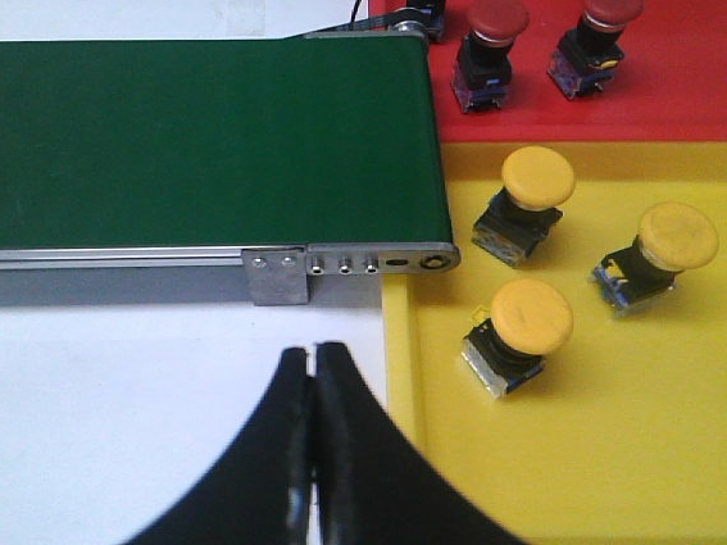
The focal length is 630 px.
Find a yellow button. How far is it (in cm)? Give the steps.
Pixel: (531, 314)
Endpoints: (491, 316), (572, 316)
Apparent span = 572 − 491 = 81 px
Real span ≈ 3.7 cm
Distance = focal length × real span ÷ apparent span = 630 × 3.7 ÷ 81 = 28.8 cm
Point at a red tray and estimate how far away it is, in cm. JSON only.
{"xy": [666, 95], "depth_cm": 46.1}
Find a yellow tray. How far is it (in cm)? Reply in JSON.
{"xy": [605, 449], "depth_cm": 33.9}
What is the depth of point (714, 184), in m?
0.424
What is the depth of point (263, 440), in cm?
8.1
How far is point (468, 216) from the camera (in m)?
0.415
